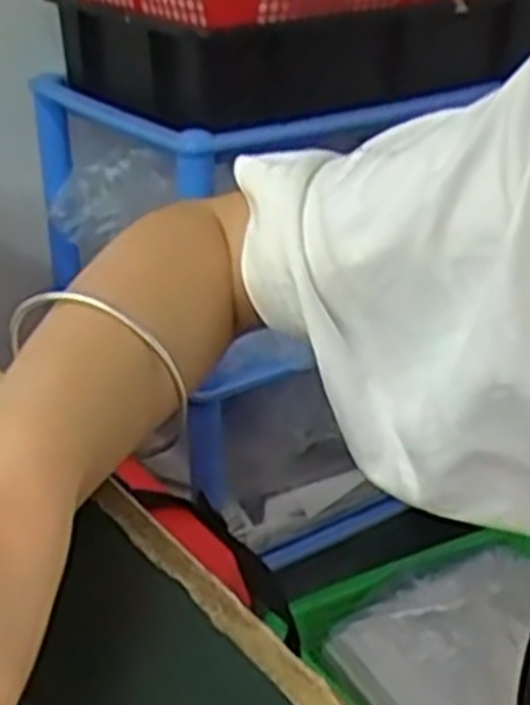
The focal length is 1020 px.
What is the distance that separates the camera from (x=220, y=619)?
0.839ft

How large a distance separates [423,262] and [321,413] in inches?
27.54

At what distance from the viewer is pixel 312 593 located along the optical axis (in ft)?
3.389

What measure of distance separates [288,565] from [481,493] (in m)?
0.682

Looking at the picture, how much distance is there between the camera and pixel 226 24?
748 millimetres

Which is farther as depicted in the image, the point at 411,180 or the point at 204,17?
the point at 204,17

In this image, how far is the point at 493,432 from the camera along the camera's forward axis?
30.6 centimetres

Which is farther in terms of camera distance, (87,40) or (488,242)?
(87,40)

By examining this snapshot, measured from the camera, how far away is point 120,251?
0.346 metres

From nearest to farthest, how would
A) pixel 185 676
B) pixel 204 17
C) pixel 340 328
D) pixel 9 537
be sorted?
pixel 9 537 → pixel 185 676 → pixel 340 328 → pixel 204 17

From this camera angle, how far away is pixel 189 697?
23.4 centimetres

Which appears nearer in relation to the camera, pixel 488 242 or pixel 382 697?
pixel 488 242

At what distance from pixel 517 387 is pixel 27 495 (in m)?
0.142

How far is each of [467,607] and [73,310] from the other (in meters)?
0.758

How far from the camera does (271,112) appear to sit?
30.56 inches

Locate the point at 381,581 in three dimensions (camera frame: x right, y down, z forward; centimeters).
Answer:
(12.1, 23.8, 104.9)

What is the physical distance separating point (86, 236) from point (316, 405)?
27.2 centimetres

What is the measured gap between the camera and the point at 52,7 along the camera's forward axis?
0.890 metres

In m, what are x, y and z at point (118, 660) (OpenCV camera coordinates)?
(-0.036, 0.075, 0.244)

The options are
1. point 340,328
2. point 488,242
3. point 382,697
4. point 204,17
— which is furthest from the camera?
point 382,697

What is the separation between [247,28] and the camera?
2.468ft

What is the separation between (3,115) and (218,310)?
87.1 cm

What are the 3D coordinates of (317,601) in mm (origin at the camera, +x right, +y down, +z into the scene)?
(54, 254, 1031)
